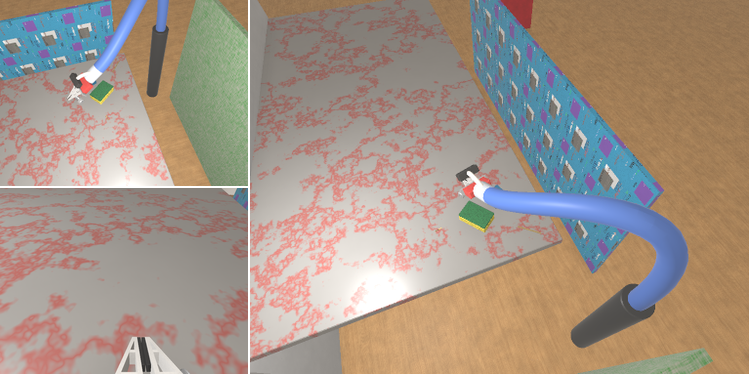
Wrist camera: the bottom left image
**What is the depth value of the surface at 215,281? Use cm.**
17.7 cm

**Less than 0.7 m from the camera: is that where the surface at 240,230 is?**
yes

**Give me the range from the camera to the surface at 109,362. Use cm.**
10.8 cm

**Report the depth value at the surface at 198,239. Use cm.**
26.0 cm

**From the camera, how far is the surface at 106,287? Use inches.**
6.5 in

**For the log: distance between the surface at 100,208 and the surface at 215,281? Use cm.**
33.0 cm

